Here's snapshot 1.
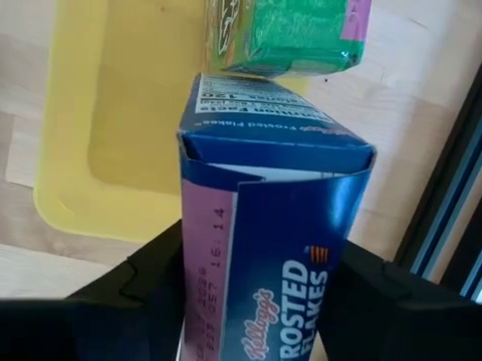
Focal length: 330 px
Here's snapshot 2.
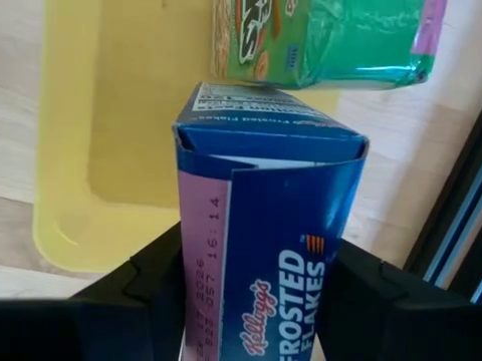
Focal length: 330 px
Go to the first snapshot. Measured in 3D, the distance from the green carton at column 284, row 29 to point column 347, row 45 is 2.1 cm.
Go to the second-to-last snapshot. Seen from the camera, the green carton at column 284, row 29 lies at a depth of 9.7 cm.
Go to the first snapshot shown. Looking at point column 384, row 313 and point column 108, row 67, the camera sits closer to point column 384, row 313.
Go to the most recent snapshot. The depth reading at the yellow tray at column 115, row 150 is 19.9 cm.
